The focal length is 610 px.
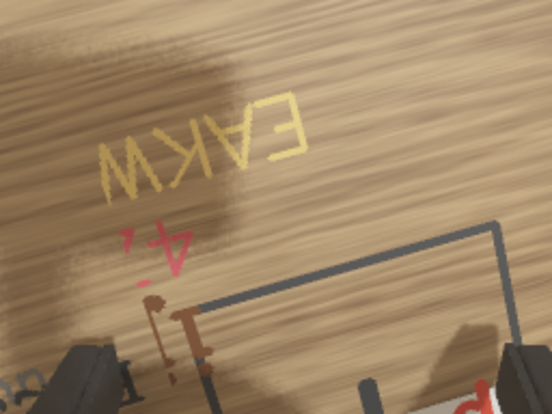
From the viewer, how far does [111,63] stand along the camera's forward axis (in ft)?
0.378

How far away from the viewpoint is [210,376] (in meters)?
0.132

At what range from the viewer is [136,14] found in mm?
114

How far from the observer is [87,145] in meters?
0.119

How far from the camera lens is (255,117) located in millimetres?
120

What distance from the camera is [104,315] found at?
127 mm

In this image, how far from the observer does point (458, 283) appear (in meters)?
0.131

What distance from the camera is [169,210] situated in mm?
123

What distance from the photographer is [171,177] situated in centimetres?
12.1
